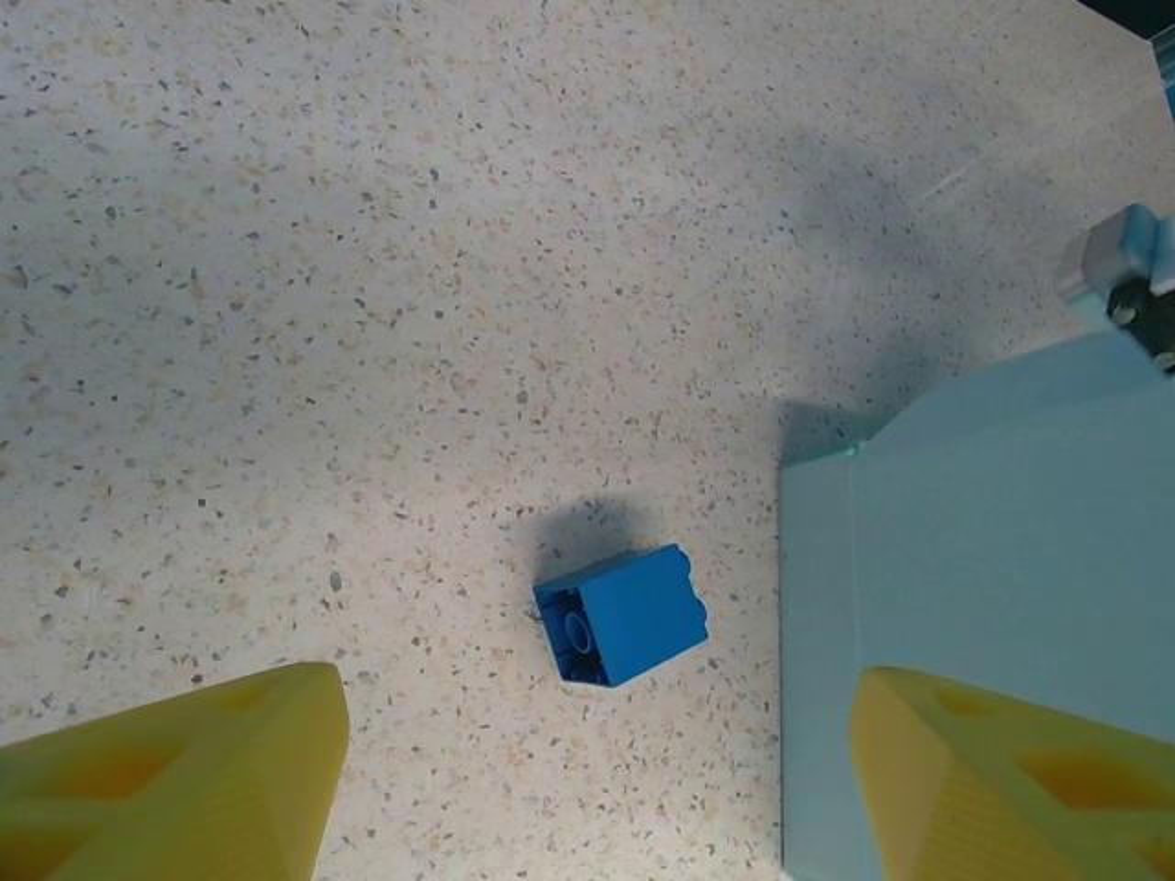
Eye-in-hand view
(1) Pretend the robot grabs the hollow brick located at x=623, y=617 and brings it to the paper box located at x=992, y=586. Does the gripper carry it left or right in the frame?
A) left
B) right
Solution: B
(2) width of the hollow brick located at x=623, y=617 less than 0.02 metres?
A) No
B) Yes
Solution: A
